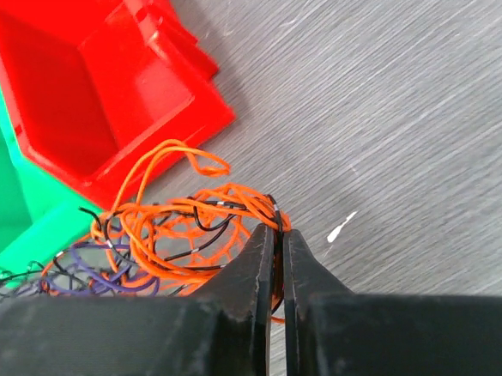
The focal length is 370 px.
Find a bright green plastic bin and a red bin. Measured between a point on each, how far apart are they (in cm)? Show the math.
Bright green plastic bin: pixel (2, 217), depth ≈ 31.6 cm
Red bin: pixel (105, 71), depth ≈ 31.6 cm
Difference in the image plane ≈ 15.4 cm
Depth difference = 31.6 - 31.6 = 0.0 cm
Total distance = √(difference in the image plane² + depth difference²) = √(15.4² + 0.0²) = 15.4 cm
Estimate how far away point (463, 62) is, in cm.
21.3
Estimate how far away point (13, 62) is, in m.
0.256
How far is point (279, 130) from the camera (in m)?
0.254
